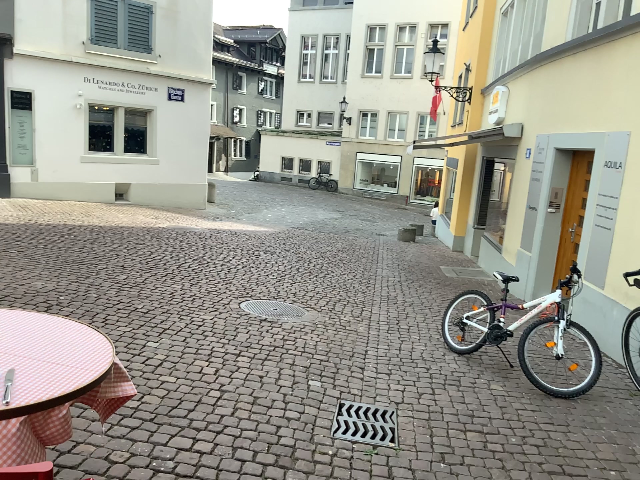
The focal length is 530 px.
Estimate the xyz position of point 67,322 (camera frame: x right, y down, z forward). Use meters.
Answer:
(-0.85, 0.28, 1.84)

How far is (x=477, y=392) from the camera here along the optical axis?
12.7ft

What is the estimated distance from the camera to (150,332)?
4262 mm

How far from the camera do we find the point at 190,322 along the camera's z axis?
15.2 ft

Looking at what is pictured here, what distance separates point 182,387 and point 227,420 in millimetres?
493

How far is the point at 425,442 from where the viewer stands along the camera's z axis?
9.98ft

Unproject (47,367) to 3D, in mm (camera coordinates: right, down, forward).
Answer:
(-768, 366, 1531)

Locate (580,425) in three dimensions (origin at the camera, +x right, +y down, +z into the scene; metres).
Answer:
(1.70, 1.19, 3.42)

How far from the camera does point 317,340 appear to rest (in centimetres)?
470

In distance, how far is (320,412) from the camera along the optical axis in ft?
10.8

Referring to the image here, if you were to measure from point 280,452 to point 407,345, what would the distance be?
238 centimetres

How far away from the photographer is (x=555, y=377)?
163 inches

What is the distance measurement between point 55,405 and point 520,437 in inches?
107

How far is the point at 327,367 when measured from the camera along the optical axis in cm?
410

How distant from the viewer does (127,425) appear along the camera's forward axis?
9.11ft
